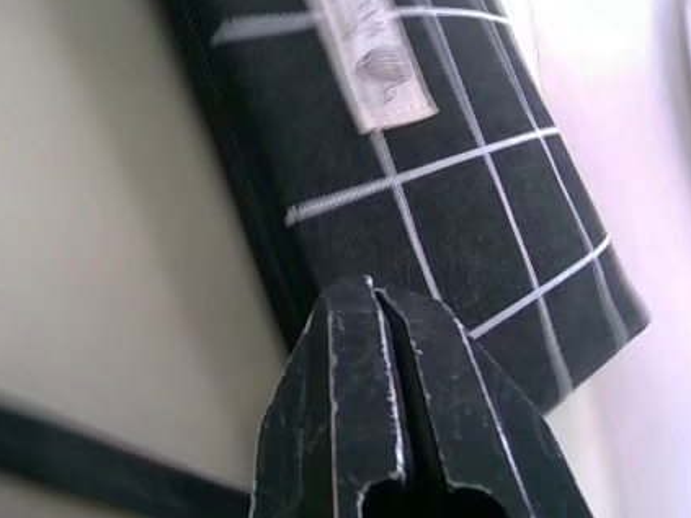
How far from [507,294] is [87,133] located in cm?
9.2

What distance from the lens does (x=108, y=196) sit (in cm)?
12.1

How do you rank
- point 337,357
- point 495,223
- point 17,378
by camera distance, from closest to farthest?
point 337,357 < point 17,378 < point 495,223

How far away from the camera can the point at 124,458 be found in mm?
108

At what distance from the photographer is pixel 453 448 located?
6.1 cm

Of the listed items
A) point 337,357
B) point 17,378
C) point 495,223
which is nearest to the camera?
point 337,357

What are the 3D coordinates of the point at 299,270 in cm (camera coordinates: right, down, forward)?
(-0.8, 0.2, 11.4)

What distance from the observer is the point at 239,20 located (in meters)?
0.119

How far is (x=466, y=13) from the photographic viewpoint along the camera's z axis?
15.8 cm

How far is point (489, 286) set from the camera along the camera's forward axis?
0.135 m

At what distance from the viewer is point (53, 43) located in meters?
0.124

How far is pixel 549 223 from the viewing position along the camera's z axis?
15.6 centimetres

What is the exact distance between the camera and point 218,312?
0.413 ft

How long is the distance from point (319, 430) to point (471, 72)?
0.112 metres

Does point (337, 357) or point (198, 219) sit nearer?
point (337, 357)

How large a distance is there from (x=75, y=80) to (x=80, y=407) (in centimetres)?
6.4

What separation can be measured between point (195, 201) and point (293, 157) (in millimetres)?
27

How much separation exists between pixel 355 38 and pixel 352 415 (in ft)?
0.296

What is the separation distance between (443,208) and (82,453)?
8.1 cm

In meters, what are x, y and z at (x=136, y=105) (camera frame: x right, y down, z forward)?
(-0.043, -0.032, 0.131)

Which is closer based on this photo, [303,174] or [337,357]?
[337,357]

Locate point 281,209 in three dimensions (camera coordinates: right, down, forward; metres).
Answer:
(-0.011, -0.009, 0.114)
